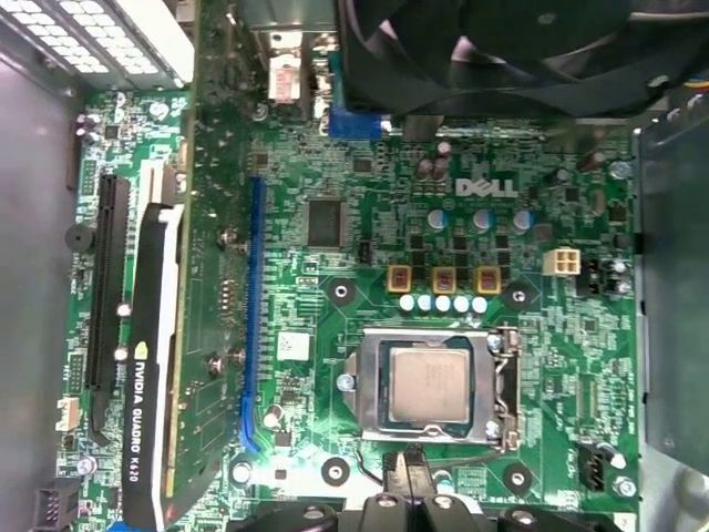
> Estimate how far from the lens the cpu @ 431,382 is.
18.0 centimeters.
> how far away is the graphics card @ 156,378 from the camera in this shot
11.5 centimeters.
> Determine whether the green motherboard @ 366,166 is positioned at a distance of less than 10 centimeters from the camera.
No.
> camera to the black fan @ 521,45 distance pls
10.2 centimeters.
> Could you check which is nearer to the camera, the spot at 55,323 or the spot at 634,65?
The spot at 634,65.
> Can you tell how far the spot at 568,57 is from the camera?
12.5 centimeters.
